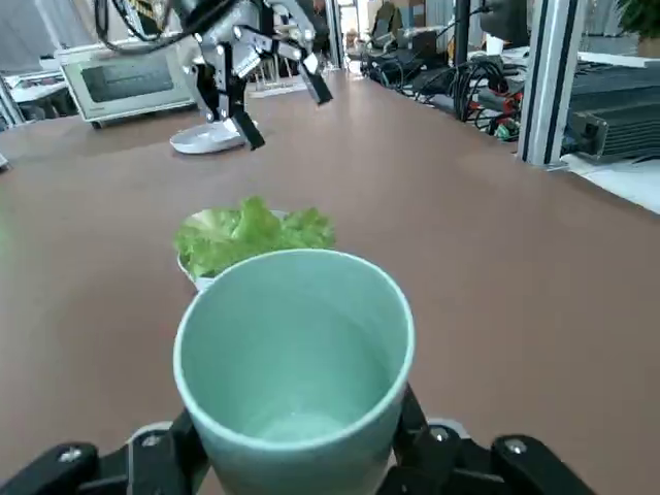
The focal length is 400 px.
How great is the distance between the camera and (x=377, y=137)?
730mm

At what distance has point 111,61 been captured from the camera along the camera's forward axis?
1.06m

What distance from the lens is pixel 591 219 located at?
1.354 feet

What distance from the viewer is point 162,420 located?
266 mm

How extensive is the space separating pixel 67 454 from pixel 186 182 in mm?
606

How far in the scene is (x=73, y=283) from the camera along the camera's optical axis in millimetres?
429

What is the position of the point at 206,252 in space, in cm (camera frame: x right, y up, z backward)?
(-10.4, -0.2, -33.4)

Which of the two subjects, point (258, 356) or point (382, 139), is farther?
point (382, 139)

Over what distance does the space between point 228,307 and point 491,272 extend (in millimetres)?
288

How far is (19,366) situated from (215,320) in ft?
1.00

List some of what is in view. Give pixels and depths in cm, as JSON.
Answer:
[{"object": "green cup", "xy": [293, 330], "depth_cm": 14.9}]

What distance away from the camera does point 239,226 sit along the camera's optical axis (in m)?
0.36

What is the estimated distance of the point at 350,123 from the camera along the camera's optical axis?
0.84 meters

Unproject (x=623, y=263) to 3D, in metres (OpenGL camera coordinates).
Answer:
(0.255, -0.012, -0.346)

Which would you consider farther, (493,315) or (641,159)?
(641,159)

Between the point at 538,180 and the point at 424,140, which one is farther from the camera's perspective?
the point at 424,140

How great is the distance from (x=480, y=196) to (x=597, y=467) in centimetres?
33.2

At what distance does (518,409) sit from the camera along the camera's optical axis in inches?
9.51
